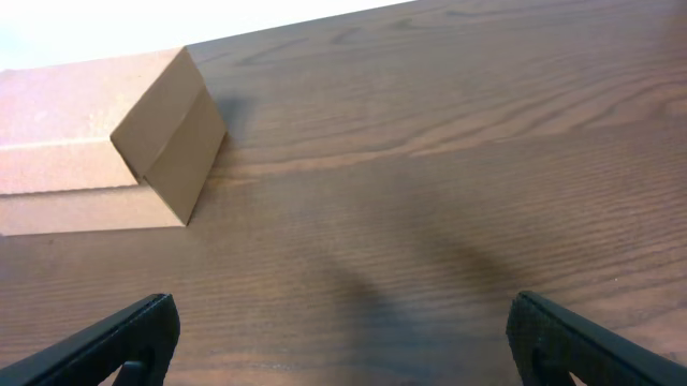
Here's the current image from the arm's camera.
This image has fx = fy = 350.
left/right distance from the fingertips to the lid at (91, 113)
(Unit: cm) Left by 18.1 centimeters
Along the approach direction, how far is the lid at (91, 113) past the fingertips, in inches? Around 7.0 inches
